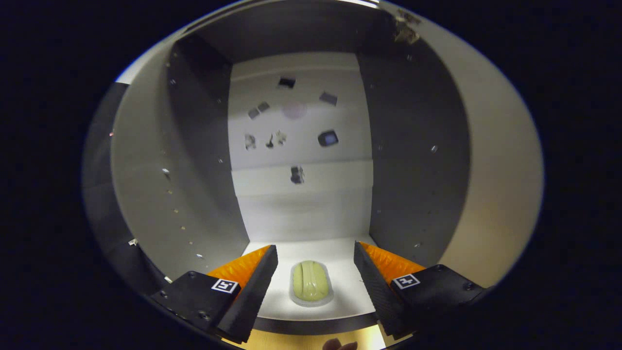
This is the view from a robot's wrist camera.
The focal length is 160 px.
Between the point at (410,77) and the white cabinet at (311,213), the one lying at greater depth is the white cabinet at (311,213).
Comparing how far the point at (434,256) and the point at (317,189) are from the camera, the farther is the point at (317,189).
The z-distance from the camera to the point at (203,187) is two hundred forty-four millimetres.
